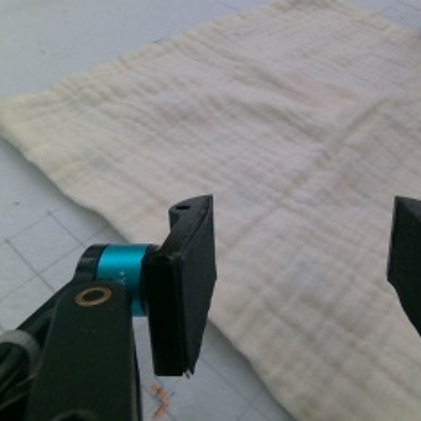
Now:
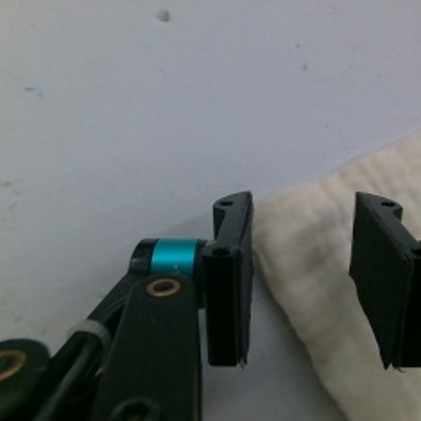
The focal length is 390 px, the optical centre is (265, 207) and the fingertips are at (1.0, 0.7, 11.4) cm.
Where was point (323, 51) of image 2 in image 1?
[55, 42]
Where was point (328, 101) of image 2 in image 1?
[56, 63]
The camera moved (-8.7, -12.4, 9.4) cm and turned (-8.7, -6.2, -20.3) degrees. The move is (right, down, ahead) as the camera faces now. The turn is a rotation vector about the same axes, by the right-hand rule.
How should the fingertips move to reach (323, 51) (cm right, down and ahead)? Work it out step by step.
Same point in image 1: (55, 42)
Lens distortion: small
Without the rotation = (55, 42) rotated by (8.7, 6.2, 20.3) degrees = (172, -83)
Shift in x = 172 − 323 = -151 px
Pixels from centre = 172 − 265 = -93 px
Depth = (focal length × move right − pixels from centre × move ahead) / shift = (390 × (-8.7) − (-93) × 9.4) / (-151) = (-3393 − (-874.2)) / (-151) = -2518.8 / (-151) = 16.7 cm
Right of the camera = (x − centre x) × depth / focal length = (323 − 265) × 16.7 / 390 = 2.5 cm
Down from the camera = (y − centre y) × depth / focal length = (51 − 207) × 16.7 / 390 = -6.7 cm
From the fingertips = (right, down, depth) − fingertips = (2.5, -6.7, 16.7) − (1.0, 0.7, 11.4) = (1.5, -7.4, 5.3) cm
Between the fingers? no
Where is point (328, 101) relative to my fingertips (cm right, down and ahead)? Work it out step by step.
Same point in image 1: (56, 63)
Lens distortion: small
Without the rotation = (56, 63) rotated by (8.7, 6.2, 20.3) degrees = (166, -60)
Shift in x = 166 − 328 = -162 px
Pixels from centre = 166 − 265 = -99 px
Depth = (focal length × move right − pixels from centre × move ahead) / shift = (390 × (-8.7) − (-99) × 9.4) / (-162) = (-3393 − (-930.6)) / (-162) = -2462.4 / (-162) = 15.2 cm
Right of the camera = (x − centre x) × depth / focal length = (328 − 265) × 15.2 / 390 = 2.5 cm
Down from the camera = (y − centre y) × depth / focal length = (101 − 207) × 15.2 / 390 = -4.1 cm
From the fingertips = (right, down, depth) − fingertips = (2.5, -4.1, 15.2) − (1.0, 0.7, 11.4) = (1.5, -4.8, 3.8) cm
Between the fingers? no
